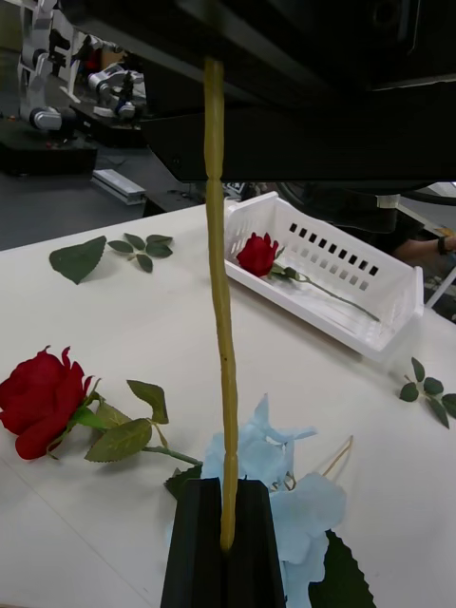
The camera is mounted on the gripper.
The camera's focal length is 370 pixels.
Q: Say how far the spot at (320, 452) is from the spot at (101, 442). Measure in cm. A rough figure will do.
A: Approximately 25 cm
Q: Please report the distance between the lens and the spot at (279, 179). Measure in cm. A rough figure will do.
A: Approximately 10 cm
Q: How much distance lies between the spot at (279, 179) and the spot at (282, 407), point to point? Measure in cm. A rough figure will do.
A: Approximately 42 cm
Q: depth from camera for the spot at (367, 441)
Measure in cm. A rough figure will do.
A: Approximately 48 cm
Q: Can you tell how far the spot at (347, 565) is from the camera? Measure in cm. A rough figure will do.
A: Approximately 25 cm
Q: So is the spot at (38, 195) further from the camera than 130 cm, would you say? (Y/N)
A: Y
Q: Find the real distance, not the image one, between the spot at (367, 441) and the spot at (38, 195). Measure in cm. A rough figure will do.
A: Approximately 249 cm
